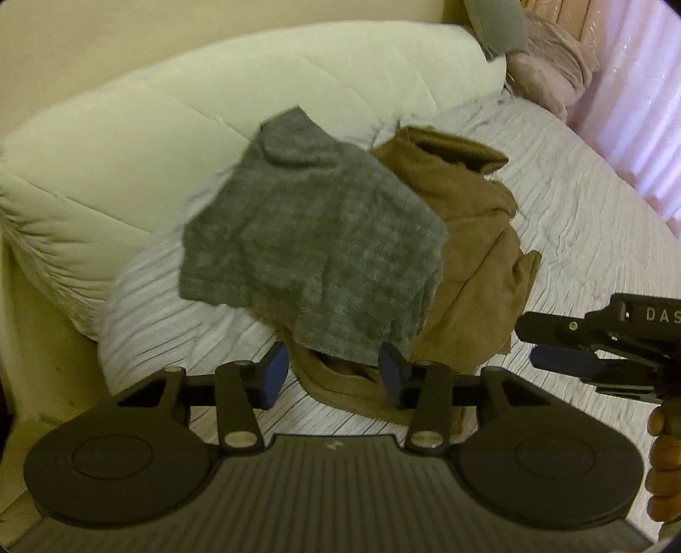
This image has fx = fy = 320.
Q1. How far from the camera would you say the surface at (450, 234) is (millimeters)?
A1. Around 318 mm

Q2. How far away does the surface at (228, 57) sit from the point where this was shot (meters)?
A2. Around 0.369 m

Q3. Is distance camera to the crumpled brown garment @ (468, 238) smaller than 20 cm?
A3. No

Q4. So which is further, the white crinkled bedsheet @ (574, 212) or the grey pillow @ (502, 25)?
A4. The grey pillow

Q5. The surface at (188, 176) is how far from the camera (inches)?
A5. Around 15.1 in

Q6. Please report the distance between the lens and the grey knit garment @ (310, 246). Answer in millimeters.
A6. Around 283 mm

